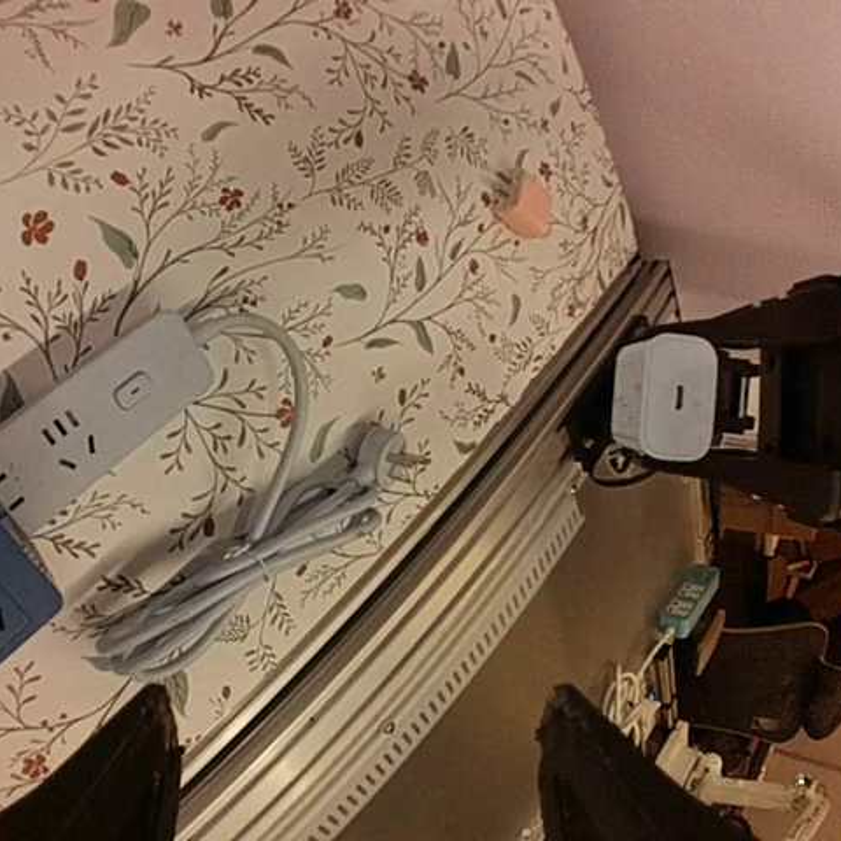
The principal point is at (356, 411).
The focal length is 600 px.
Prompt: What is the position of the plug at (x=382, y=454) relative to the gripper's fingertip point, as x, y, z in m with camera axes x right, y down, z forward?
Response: (0.015, -0.028, 0.258)

